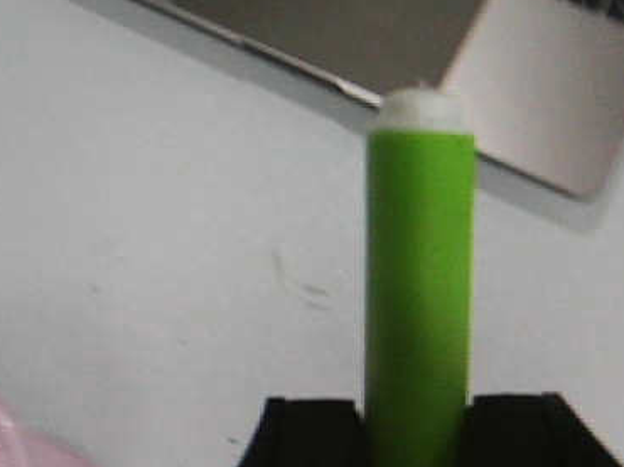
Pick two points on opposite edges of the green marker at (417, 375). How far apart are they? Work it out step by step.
True size ≈ 1.3 cm
Edge pixels: (366, 374), (466, 376)
Size in pixels = √((466 − 366)² + (376 − 374)²) = 100 px
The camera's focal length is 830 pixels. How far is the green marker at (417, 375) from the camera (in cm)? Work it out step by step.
Depth = focal length × true size / size in pixels = 830 × 1.3 / 100 = 10.8 cm
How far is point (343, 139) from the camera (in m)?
0.383
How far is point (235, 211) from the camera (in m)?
0.367
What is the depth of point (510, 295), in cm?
35.3
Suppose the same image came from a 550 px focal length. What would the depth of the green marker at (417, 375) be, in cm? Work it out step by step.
Depth = focal length × true size / size in pixels = 550 × 1.3 / 100 = 7.2 cm
